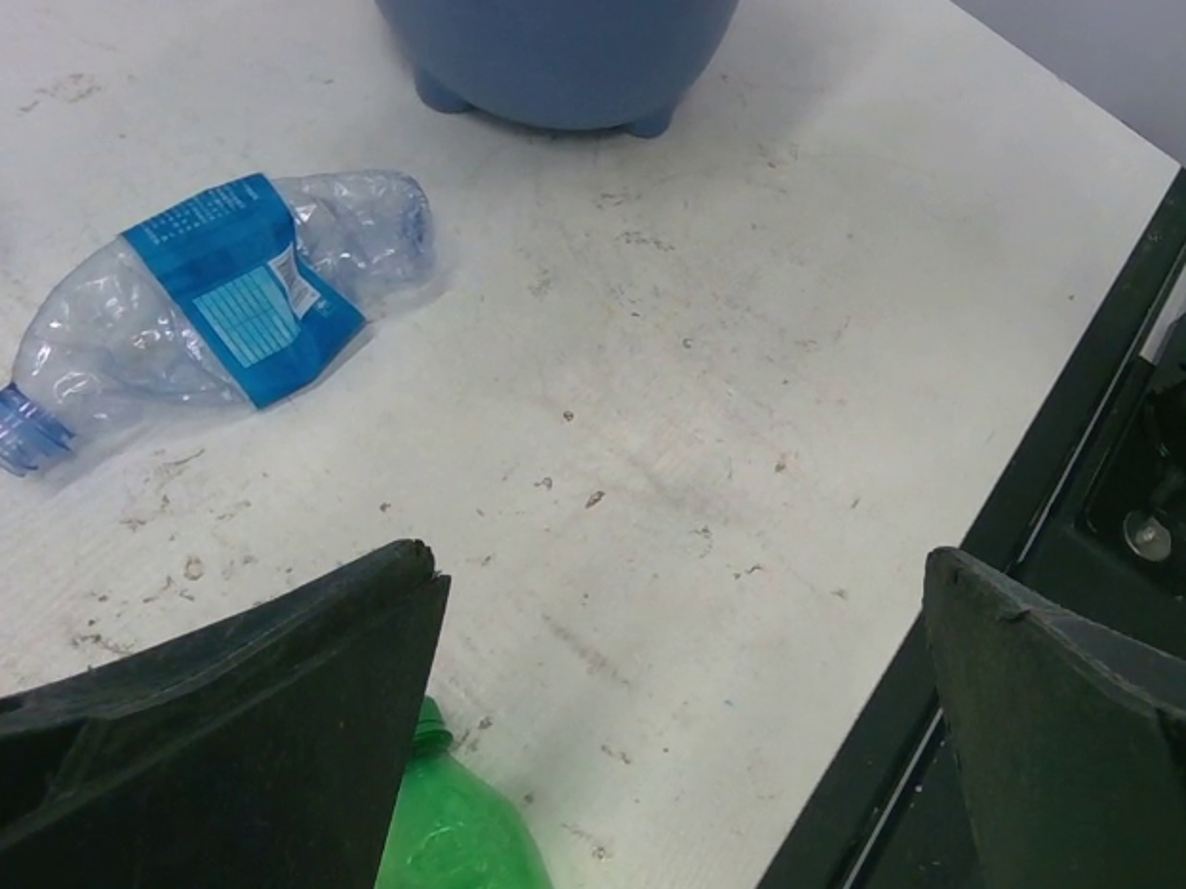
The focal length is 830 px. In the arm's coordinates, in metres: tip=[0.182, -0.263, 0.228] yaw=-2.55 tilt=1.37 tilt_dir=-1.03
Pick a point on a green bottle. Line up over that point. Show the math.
Green bottle: pixel (459, 865)
Where the gripper would land: (555, 745)
Error right in the picture: about -0.032 m
Error up in the picture: about -0.047 m
Picture right, in the arm's axes = (cos(yaw), sin(yaw)) = (cos(-2.55), sin(-2.55)) = (-0.830, -0.558)
Picture up, in the arm's axes = (-sin(yaw), cos(yaw)) = (0.558, -0.830)
Move = error right * picture right + error up * picture up = -0.032 * (-0.830, -0.558) + (-0.047) * (0.558, -0.830) = (0.000, 0.057) m
Target = tip + move = (0.182, -0.263) + (0.000, 0.057) = (0.182, -0.206) m
Length of the move = sqrt(0.000^2 + 0.057^2) = 0.057 m
Lined up before moving (within 0.02 m)? 0.057 >= 0.02, so no
